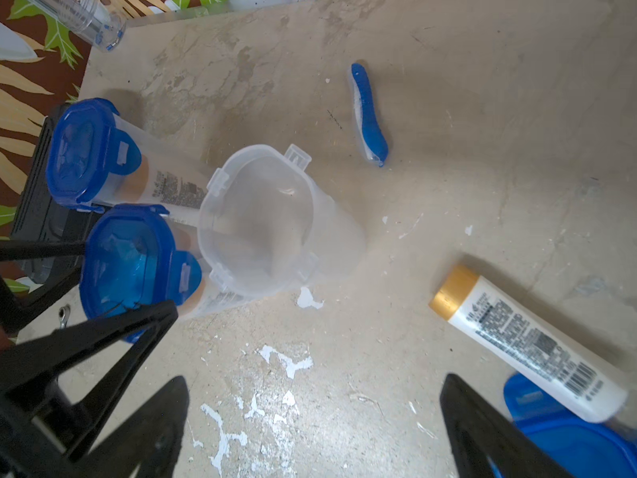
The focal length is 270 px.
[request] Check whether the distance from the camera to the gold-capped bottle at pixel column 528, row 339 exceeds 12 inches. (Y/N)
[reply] N
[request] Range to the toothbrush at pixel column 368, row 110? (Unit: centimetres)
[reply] Around 26.9 centimetres.
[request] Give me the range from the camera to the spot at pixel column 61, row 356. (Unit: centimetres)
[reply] Somewhere near 11.0 centimetres.
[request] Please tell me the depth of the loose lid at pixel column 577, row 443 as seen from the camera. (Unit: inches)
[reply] It's about 7.6 inches away.
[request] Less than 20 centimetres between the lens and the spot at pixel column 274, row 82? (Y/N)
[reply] N
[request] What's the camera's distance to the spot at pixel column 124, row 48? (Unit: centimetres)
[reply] Estimated at 46.7 centimetres.
